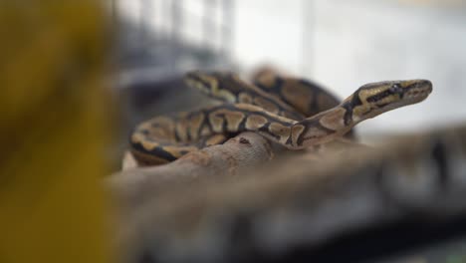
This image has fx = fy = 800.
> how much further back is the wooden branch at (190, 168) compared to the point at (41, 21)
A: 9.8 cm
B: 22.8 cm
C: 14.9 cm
C
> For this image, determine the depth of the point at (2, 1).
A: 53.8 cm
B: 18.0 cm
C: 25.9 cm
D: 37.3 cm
C
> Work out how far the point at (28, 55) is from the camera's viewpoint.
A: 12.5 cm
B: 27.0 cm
B
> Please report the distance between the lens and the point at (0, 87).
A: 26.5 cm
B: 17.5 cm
A
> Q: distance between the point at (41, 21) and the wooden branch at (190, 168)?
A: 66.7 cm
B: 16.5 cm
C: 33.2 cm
B
